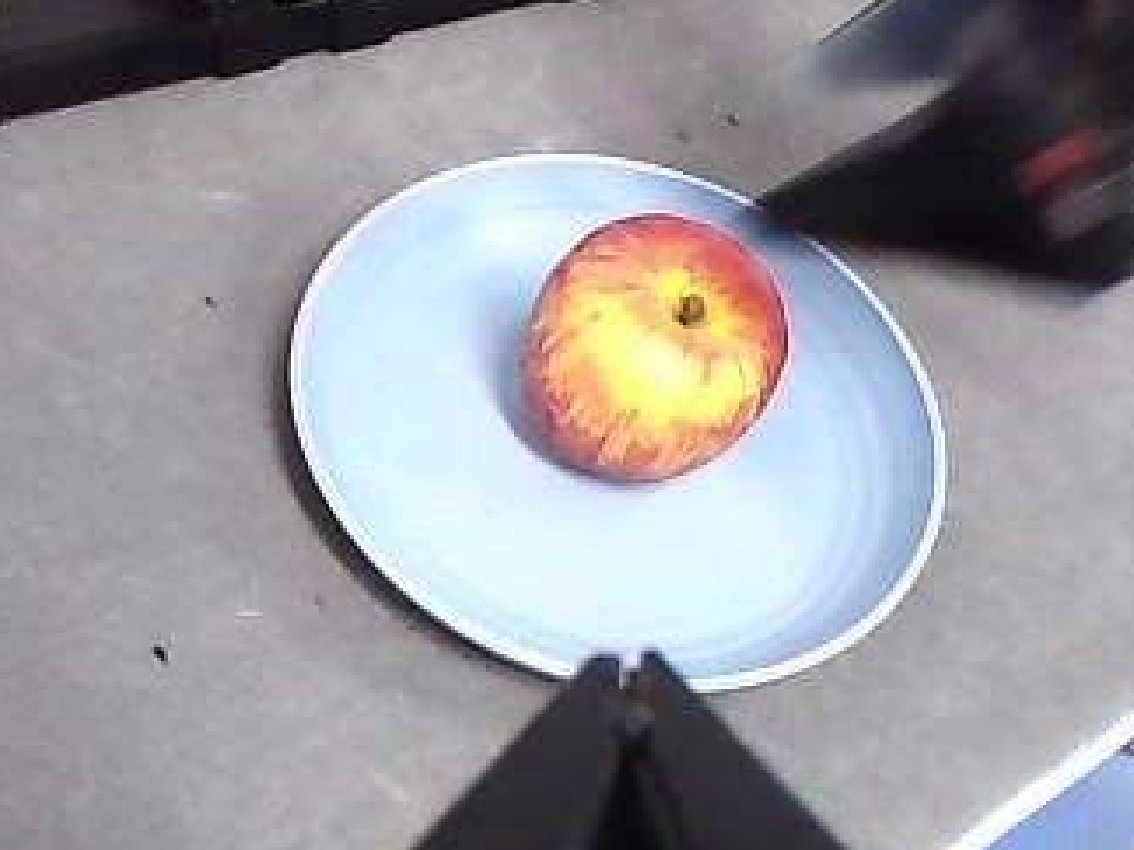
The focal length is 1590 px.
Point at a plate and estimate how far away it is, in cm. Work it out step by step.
Position in the image: (750, 564)
Edges: (289, 389), (944, 450)
Span in the image = √((944 − 289)² + (450 − 389)²) = 658 px
Real span ≈ 19.7 cm
Depth = focal length × real span ÷ span in the image = 1590 × 19.7 ÷ 658 = 47.6 cm
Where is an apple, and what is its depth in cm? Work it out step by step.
Position in the image: (656, 327)
Edges: (612, 475), (696, 223)
Span in the image = √((696 − 612)² + (475 − 223)²) = 266 px
Real span ≈ 8.0 cm
Depth = focal length × real span ÷ span in the image = 1590 × 8.0 ÷ 266 = 47.8 cm
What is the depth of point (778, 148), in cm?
59.0
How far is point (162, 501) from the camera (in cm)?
43.7
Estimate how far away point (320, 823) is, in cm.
39.2
